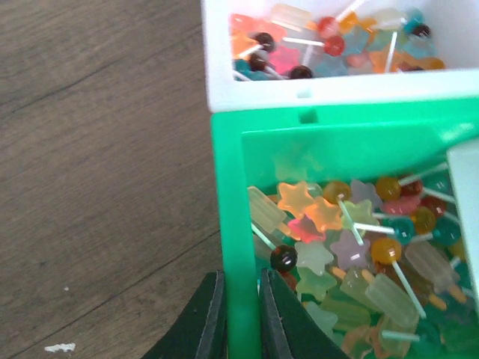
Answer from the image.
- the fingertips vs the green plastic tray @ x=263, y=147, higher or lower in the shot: lower
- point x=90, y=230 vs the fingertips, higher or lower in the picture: higher
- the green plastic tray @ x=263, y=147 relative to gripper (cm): right: 0.8, up: 3.5, forward: 4.0
